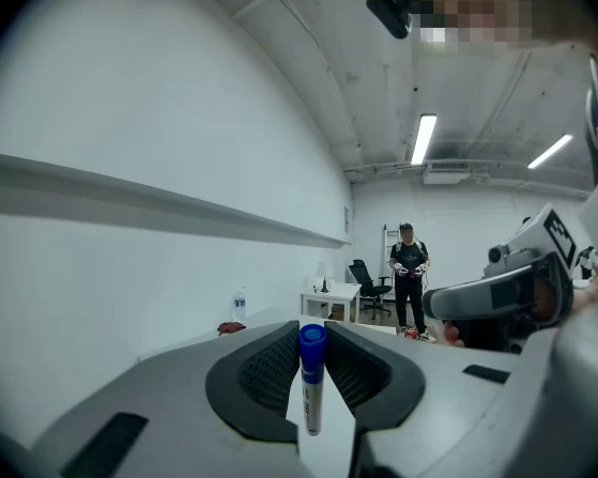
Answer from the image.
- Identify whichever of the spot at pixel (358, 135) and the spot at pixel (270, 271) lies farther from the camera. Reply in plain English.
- The spot at pixel (358, 135) is the farther one.
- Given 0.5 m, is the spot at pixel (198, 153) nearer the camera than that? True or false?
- false
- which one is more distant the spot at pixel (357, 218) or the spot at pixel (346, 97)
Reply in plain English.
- It's the spot at pixel (357, 218).
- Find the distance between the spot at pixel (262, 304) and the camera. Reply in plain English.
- Its depth is about 1.23 m.
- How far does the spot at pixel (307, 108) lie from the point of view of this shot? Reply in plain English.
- Maybe 1.78 m.
